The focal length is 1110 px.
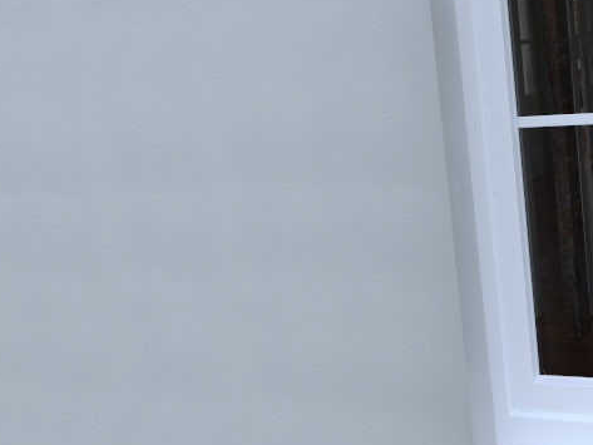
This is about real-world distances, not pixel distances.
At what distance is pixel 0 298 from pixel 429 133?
146 cm

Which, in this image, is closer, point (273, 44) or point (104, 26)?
point (273, 44)

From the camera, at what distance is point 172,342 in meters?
3.00

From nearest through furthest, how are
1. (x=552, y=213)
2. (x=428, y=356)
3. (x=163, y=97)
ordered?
(x=428, y=356), (x=163, y=97), (x=552, y=213)

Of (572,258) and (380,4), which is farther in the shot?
(572,258)

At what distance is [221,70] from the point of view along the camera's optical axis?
2731mm

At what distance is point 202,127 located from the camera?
2.80 metres

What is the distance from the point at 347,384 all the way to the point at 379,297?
0.83 feet

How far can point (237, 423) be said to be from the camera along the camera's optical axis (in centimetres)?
296

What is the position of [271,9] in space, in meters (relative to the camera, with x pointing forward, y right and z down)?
(2.62, -0.06, -0.50)

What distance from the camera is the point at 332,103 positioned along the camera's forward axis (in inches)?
102

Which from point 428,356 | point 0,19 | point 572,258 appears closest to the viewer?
point 428,356

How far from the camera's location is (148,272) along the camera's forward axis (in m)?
2.99

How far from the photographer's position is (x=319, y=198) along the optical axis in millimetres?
2675

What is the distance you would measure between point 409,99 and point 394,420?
79 cm

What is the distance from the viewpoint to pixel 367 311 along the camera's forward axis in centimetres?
268

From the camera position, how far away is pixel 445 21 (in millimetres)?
2204

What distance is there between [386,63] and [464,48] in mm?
283

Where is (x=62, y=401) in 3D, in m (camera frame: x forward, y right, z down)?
(3.26, -0.67, 0.51)

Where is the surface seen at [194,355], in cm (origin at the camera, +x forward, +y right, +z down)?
(298, -27, 35)

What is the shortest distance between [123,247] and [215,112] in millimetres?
494

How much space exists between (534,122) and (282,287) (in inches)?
32.7

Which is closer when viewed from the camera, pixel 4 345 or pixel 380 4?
pixel 380 4
